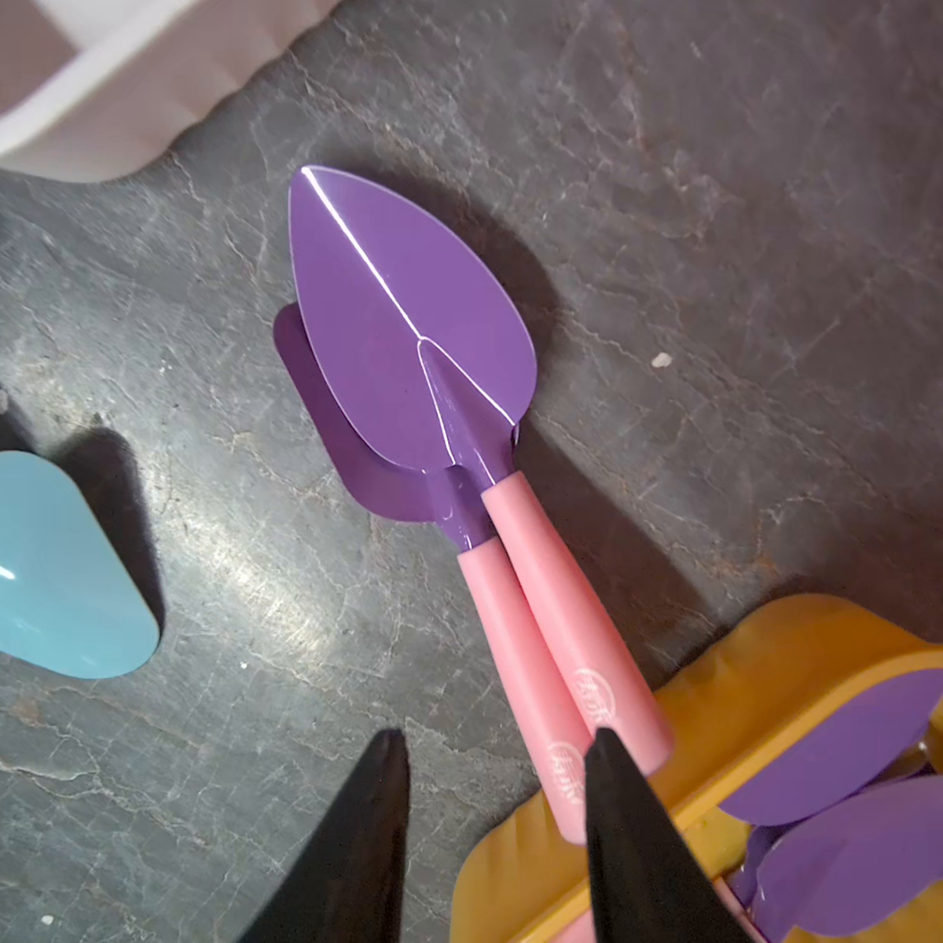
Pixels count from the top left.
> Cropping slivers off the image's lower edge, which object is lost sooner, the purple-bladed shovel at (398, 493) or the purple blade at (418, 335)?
The purple-bladed shovel.
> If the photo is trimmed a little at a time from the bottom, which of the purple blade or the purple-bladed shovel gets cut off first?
The purple-bladed shovel.
